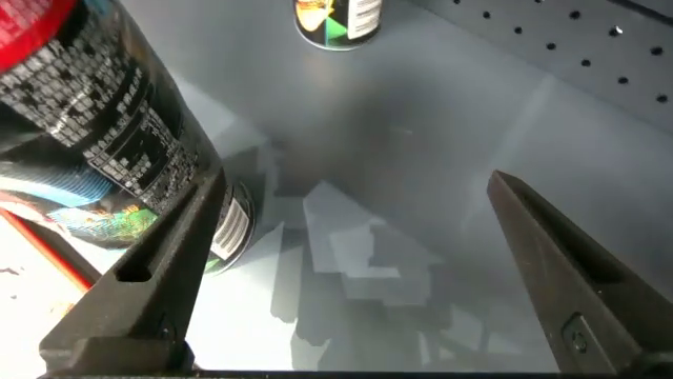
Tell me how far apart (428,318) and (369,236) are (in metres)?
0.054

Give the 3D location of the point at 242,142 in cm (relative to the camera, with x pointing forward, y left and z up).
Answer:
(23.1, 6.3, 3.2)

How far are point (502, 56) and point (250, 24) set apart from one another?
0.201m

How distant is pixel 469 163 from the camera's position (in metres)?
0.224

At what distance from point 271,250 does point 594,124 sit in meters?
0.228

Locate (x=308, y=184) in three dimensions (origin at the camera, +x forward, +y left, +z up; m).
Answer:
(0.215, 0.017, 0.003)

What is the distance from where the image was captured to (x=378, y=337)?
178 millimetres

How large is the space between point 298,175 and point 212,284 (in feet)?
0.266

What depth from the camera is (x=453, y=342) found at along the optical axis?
0.178 m

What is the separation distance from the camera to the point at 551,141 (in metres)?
0.232

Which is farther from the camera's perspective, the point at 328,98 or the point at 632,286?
the point at 328,98

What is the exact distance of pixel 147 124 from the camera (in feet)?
0.335

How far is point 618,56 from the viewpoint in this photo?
0.198 metres

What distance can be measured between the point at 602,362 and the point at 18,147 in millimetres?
134

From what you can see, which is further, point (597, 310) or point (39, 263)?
point (39, 263)

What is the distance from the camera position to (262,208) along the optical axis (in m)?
0.208

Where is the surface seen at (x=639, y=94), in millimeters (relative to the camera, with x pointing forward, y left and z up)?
(207, -184, 58)

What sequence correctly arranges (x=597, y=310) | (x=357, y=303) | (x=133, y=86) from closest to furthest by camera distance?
(x=597, y=310) < (x=133, y=86) < (x=357, y=303)

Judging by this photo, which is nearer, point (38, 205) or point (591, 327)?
point (591, 327)

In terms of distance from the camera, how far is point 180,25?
0.952ft

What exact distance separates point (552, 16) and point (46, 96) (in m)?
0.245

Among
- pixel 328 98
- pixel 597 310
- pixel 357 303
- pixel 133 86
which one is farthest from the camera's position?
pixel 328 98

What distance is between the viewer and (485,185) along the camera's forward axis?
217mm
